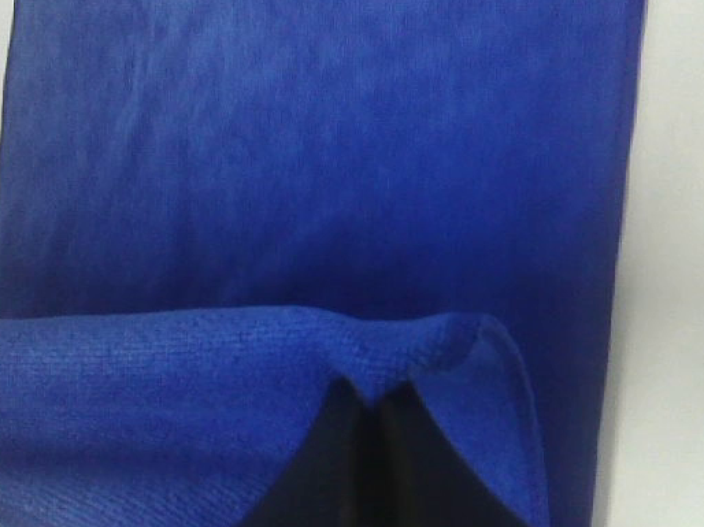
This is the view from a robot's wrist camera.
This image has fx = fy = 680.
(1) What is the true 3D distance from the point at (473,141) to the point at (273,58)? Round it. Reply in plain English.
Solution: Measured point to point, the point at (473,141) and the point at (273,58) are 4 in apart.
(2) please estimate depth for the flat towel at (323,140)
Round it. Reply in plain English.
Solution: The z-distance from the camera to the flat towel at (323,140) is 10 in.
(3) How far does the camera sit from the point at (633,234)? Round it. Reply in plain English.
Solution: From where the picture was taken, the point at (633,234) is about 9 in away.
